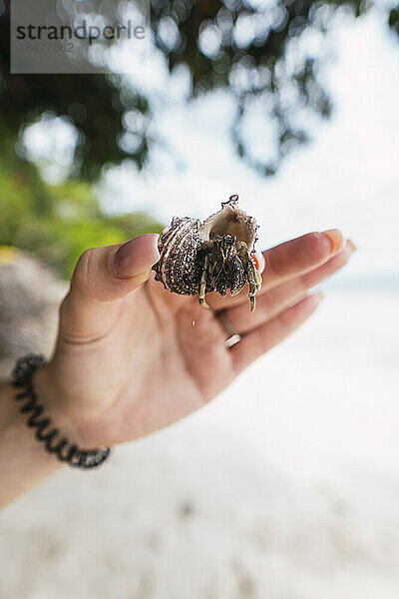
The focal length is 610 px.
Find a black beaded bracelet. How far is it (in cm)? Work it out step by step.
Pixel: (45, 421)
Edge pixels: (15, 364), (85, 469)
Size in pixels = √((85 - 15)² + (469 - 364)²) = 126 px
Physical size ≈ 6.0 cm
Distance from the camera = focal length · physical size / size in pixels = 610 · 6.0 / 126 = 29.0 cm
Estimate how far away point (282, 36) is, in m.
0.386
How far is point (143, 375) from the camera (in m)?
0.295
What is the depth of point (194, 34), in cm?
38.7
